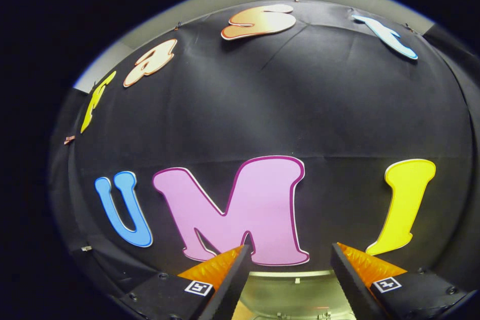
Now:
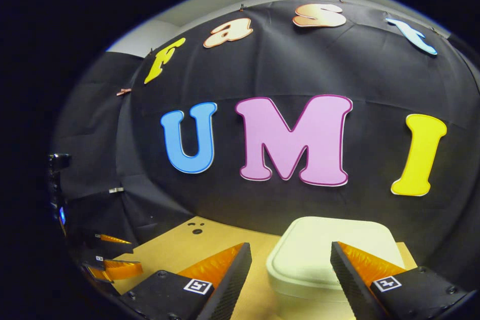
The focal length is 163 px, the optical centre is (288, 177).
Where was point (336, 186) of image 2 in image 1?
[297, 264]
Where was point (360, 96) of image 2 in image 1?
[316, 150]
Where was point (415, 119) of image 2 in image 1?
[397, 170]
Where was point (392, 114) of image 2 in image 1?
[365, 167]
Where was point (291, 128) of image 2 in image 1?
[223, 211]
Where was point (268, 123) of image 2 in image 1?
[193, 204]
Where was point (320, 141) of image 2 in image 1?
[265, 225]
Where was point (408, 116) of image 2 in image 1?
[387, 169]
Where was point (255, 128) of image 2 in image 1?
[180, 211]
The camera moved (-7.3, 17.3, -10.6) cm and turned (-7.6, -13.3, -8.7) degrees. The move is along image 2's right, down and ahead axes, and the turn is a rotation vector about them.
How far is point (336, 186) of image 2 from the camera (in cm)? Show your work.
Same point in image 1: (297, 264)
Lens distortion: too large to triangulate
Depth: about 47.4 cm
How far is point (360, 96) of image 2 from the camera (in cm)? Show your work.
Same point in image 1: (316, 150)
Lens distortion: too large to triangulate
Depth: about 35.9 cm
